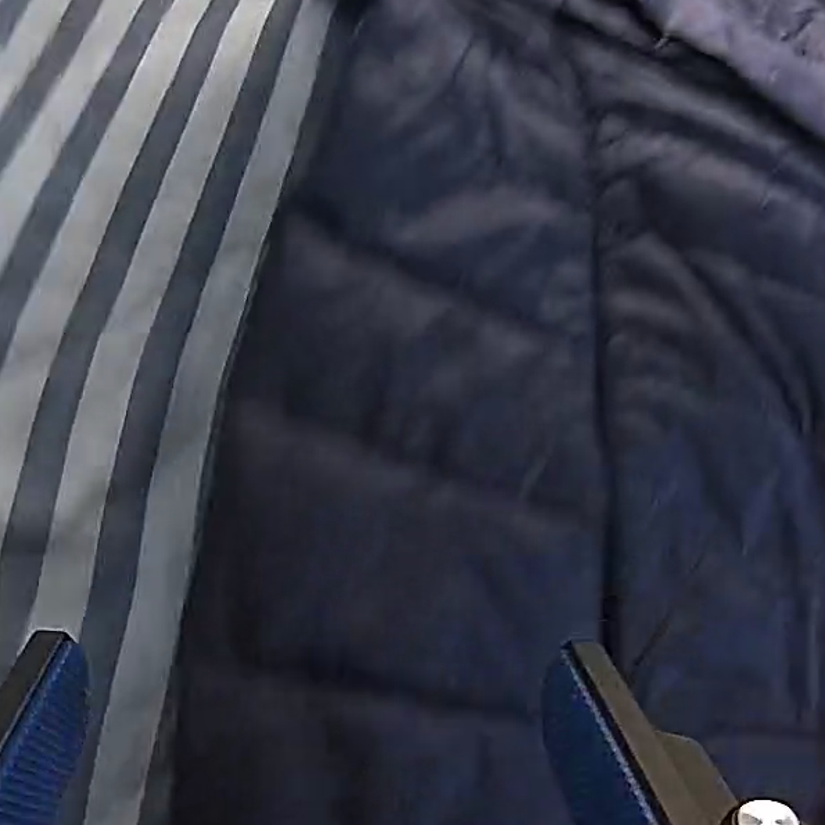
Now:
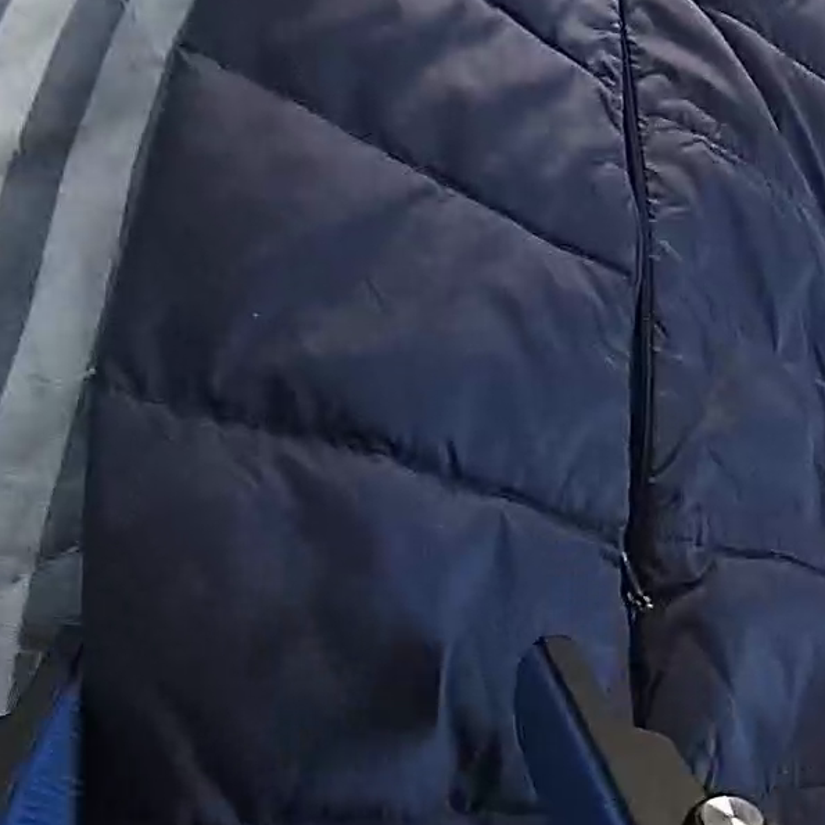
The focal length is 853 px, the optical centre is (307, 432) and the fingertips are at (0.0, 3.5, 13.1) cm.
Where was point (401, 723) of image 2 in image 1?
out of view
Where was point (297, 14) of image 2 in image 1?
[314, 351]
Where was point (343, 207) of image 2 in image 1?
[355, 510]
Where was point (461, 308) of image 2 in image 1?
[447, 579]
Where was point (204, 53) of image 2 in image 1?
[243, 397]
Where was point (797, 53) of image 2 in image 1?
[762, 267]
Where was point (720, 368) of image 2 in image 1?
[685, 580]
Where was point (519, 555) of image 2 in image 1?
[500, 757]
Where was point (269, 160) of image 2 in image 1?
[297, 481]
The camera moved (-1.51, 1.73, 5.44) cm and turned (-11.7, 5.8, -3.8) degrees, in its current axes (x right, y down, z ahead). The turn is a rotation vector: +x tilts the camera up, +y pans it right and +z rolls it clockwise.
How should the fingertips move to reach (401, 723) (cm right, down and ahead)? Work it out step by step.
Same point in image 1: out of view, so can't triangulate
Depth ≈ 12.4 cm
Right of the camera ≈ 1.4 cm
Down from the camera ≈ 4.4 cm
Offset = (right, down, depth) − fingertips = (1.4, 4.4, 12.4) − (0.0, 3.5, 13.1) = (1.4, 0.9, -0.7) cm
Between the fingers? yes
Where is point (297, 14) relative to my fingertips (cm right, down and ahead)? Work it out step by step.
Same point in image 1: (314, 351)
Lens distortion: too large to triangulate
Depth ≈ 15.1 cm
Right of the camera ≈ -0.2 cm
Down from the camera ≈ -8.1 cm
Offset = (right, down, depth) − fingertips = (-0.2, -8.1, 15.1) − (0.0, 3.5, 13.1) = (-0.2, -11.6, 2.0) cm
Between the fingers? no
